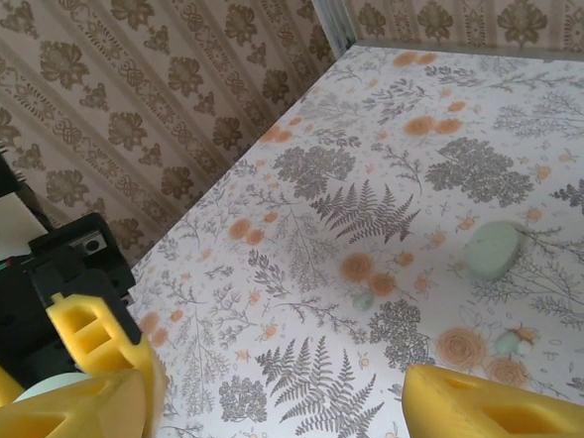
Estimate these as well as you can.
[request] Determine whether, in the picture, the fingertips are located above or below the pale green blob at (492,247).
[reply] below
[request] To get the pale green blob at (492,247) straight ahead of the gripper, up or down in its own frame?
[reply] down
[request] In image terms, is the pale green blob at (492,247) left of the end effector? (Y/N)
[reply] N
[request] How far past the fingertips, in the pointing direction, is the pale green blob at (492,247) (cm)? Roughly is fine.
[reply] approx. 26 centimeters
